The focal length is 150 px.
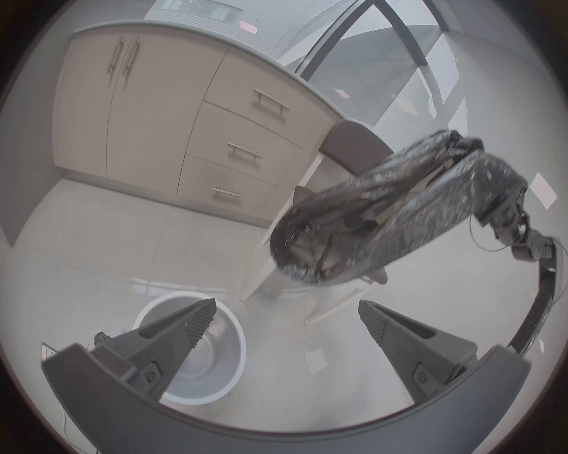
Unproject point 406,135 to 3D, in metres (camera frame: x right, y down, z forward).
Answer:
(0.984, -0.739, 0.895)

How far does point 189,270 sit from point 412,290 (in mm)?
1235

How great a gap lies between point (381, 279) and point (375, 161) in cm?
47.7

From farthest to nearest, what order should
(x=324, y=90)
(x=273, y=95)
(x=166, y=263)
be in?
(x=324, y=90) → (x=166, y=263) → (x=273, y=95)

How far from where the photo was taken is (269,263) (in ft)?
1.484

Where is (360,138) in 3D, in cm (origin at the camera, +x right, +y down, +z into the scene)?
(30.9, -35.9, 52.0)

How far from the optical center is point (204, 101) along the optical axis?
0.407 metres

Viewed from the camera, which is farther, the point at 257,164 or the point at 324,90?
the point at 324,90

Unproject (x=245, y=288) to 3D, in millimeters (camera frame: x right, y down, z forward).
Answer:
(-171, 271, 641)

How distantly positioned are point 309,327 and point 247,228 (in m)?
0.652

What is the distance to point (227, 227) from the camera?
0.842 meters

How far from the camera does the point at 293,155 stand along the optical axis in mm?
656

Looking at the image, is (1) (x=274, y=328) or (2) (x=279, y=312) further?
(2) (x=279, y=312)

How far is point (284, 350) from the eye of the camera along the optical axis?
1.691ft

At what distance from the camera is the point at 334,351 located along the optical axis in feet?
1.993

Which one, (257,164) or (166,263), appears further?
(257,164)

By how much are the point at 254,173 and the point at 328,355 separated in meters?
0.934

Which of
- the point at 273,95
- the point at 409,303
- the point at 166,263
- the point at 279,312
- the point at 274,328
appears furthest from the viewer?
the point at 409,303

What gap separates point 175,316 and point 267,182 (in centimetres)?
71.8

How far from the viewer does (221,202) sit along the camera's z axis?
734 millimetres

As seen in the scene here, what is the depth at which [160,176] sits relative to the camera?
543 mm

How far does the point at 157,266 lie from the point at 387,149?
41.41 inches

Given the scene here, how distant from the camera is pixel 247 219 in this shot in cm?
93.4
